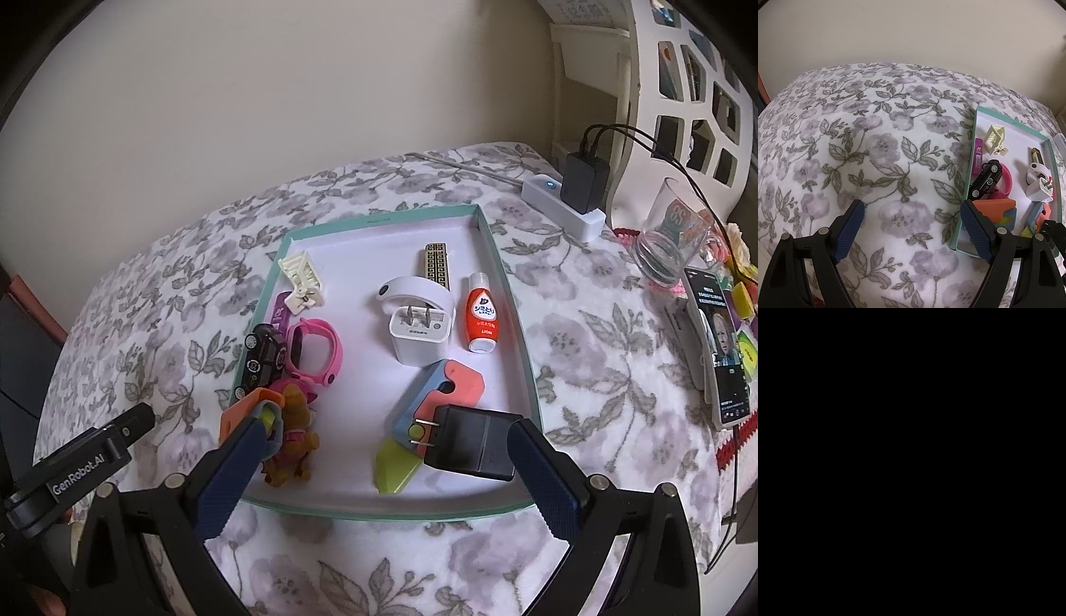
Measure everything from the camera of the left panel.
Compute the depth of the black charger @ (470, 443) in camera coordinates. Answer in mm. Return JSON. -> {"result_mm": 150}
Which is farther away in this picture, point (558, 268) or the white plug adapter @ (417, 326)? Return JSON. -> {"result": "point (558, 268)"}
How far does the camera sit from point (383, 246), in mm? Return JSON. -> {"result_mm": 319}
the depth at the power strip @ (564, 205), in mm? Return JSON. -> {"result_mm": 273}
In three-dimensional space, how far apart are the black charger @ (470, 443) and the gold patterned bar @ (436, 262), in mm? Return JSON. -> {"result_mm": 166}
Which one is closer to the lens, the gold patterned bar @ (436, 262) or the small red bottle @ (482, 315), in this image? Return JSON. -> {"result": "small red bottle"}
